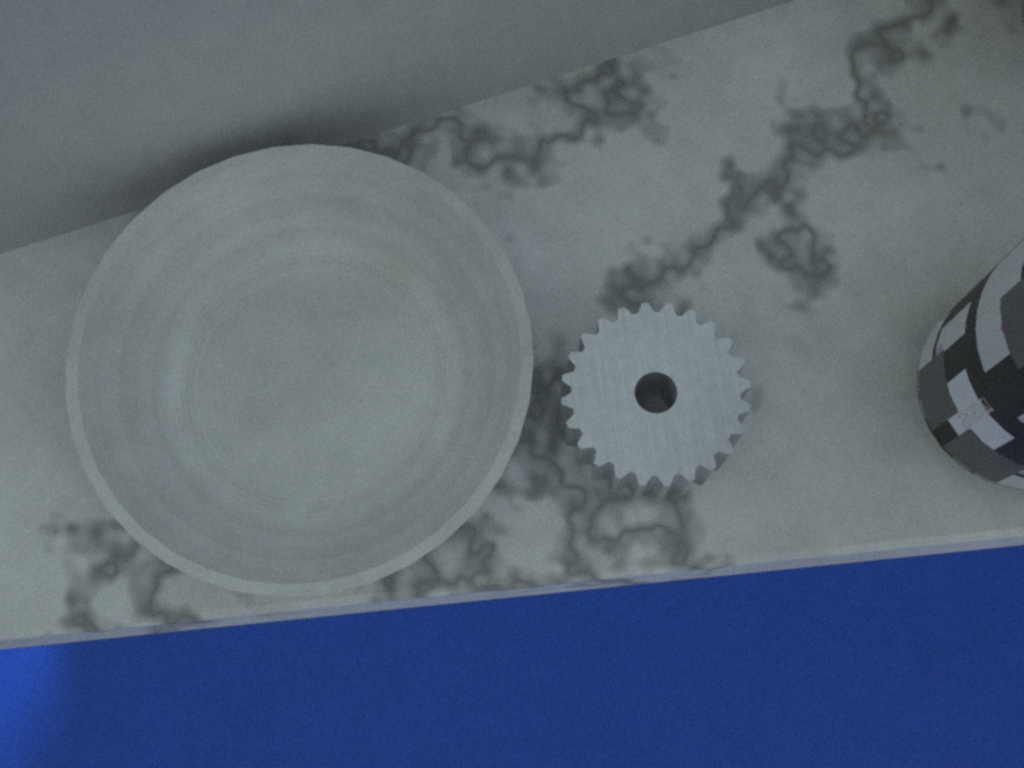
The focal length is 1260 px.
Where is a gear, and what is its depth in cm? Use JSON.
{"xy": [667, 373], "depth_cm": 31.1}
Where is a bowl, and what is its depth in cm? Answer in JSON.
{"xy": [299, 370], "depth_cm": 33.1}
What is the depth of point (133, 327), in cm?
32.4
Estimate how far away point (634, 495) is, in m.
0.319
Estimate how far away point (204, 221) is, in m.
0.328
